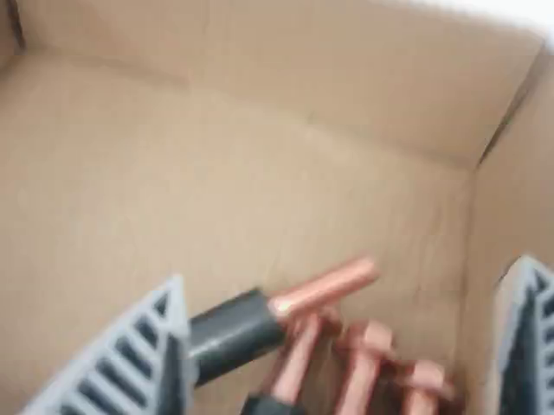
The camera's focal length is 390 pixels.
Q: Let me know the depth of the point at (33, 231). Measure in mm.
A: It's about 143 millimetres away.
